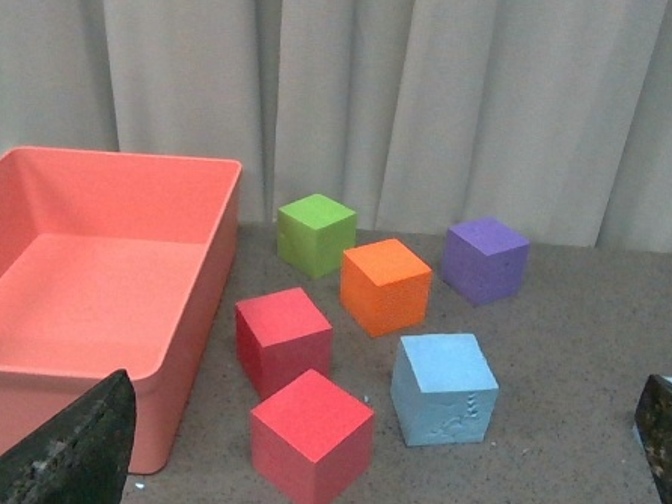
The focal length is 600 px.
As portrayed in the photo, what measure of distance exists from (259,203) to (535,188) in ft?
1.06

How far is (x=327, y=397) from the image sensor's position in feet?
1.32

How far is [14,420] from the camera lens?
1.222 feet

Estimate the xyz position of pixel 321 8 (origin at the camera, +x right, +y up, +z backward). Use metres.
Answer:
(-0.014, 0.239, -0.603)

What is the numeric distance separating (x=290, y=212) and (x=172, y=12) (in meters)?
0.23

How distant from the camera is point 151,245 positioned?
660 millimetres

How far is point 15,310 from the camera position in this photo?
550 millimetres

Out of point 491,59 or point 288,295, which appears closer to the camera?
point 288,295

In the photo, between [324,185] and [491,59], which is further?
[324,185]

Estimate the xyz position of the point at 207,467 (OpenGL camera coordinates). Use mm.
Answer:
(-91, -152, -415)

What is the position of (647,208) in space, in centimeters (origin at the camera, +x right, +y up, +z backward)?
(36.8, 5.1, -71.6)

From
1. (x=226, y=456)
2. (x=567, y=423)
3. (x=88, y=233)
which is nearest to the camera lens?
(x=226, y=456)

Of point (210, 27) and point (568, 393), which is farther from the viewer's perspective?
point (210, 27)

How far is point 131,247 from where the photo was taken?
0.66 metres

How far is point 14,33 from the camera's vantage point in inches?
24.56

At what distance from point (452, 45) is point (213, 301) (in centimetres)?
34.7

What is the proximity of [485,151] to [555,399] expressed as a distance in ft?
1.01

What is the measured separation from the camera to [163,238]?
668 mm

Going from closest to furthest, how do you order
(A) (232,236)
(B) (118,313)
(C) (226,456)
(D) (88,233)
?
(C) (226,456)
(B) (118,313)
(A) (232,236)
(D) (88,233)

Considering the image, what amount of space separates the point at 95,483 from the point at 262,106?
2.074 feet

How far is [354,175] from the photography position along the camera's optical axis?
71.9cm

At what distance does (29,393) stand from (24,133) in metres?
0.42

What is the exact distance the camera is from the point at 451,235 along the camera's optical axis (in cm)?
62.4
